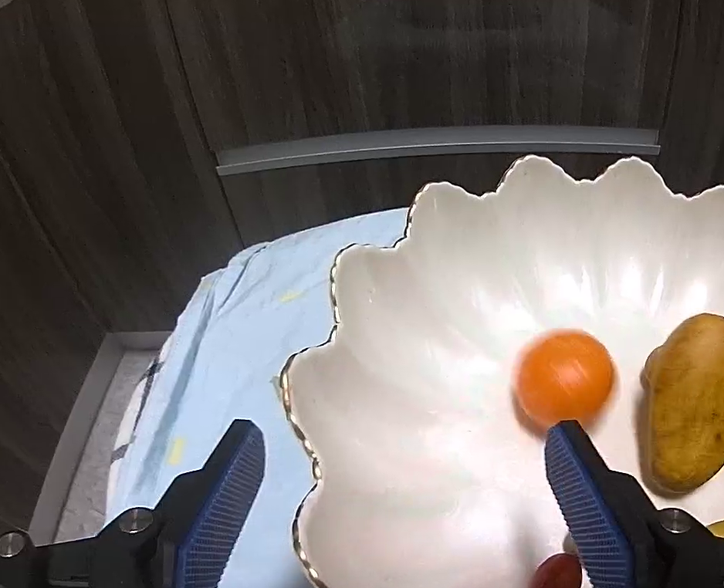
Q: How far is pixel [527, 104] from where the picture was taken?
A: about 50.3 cm
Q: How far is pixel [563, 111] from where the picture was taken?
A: about 50.2 cm
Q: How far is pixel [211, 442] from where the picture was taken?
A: about 22.0 cm
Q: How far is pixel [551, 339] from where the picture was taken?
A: about 19.3 cm
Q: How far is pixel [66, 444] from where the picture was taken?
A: about 73.3 cm
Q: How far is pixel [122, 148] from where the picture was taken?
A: about 58.2 cm
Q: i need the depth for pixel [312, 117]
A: about 54.4 cm
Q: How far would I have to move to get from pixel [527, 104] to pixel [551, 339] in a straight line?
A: about 41.0 cm
